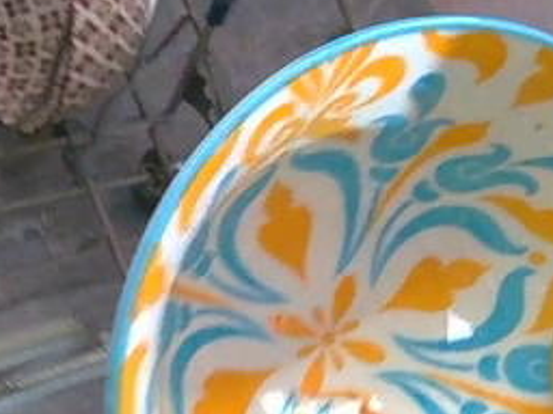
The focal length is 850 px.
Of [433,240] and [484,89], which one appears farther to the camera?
[433,240]

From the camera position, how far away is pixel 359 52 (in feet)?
0.464

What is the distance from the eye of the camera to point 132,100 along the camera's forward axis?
45.8 centimetres

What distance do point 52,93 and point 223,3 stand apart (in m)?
0.084

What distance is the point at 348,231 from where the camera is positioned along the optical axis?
18.8 cm

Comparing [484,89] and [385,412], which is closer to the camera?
[484,89]

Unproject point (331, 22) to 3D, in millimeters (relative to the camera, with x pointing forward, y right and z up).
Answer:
(581, 34, 120)

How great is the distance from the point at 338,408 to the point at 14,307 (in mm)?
224

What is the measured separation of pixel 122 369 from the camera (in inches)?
5.05

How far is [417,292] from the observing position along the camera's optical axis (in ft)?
0.646

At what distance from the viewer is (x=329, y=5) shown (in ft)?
1.926

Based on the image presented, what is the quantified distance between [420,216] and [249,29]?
0.363 meters

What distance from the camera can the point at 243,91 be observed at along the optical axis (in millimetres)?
509

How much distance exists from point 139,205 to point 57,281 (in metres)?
0.064

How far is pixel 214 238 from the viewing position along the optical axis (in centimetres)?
17.0

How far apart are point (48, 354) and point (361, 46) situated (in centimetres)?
27.0

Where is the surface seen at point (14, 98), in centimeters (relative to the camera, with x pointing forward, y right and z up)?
(37.0, -11.6, 4.9)

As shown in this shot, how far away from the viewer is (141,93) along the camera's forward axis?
0.464 m

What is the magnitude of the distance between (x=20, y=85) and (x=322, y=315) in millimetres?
236

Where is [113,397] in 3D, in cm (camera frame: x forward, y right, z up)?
(12.9, -2.6, -3.0)
